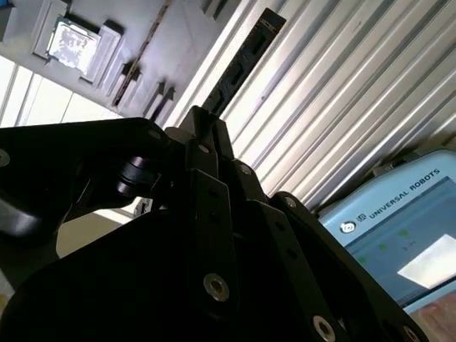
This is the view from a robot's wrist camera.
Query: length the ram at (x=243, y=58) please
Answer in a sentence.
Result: It comes to about 0.051 metres.
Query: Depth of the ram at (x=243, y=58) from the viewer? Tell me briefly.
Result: About 0.142 metres from the camera.
